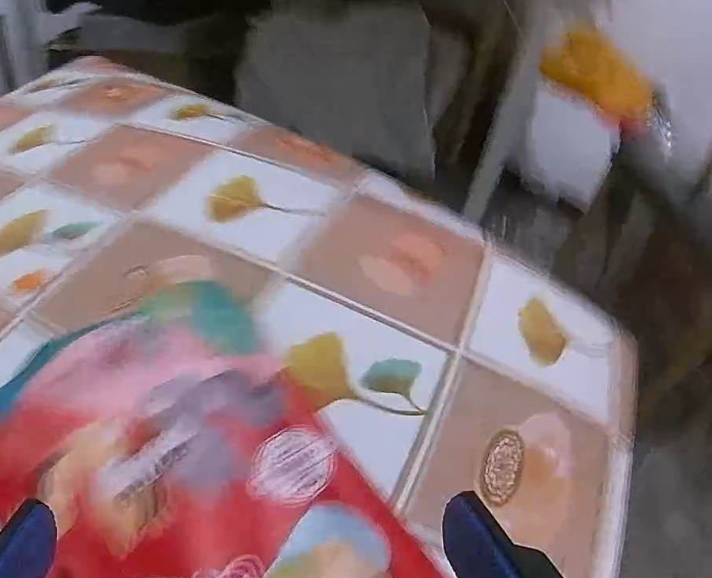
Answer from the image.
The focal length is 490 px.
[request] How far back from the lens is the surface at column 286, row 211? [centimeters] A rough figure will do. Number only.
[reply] 30
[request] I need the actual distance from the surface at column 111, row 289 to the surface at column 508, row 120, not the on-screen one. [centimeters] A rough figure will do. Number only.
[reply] 62
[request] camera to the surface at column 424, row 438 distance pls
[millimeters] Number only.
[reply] 202
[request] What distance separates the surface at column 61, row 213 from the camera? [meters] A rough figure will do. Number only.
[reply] 0.26
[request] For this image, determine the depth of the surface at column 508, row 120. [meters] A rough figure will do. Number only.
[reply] 0.66
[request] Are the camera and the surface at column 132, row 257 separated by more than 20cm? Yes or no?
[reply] Yes
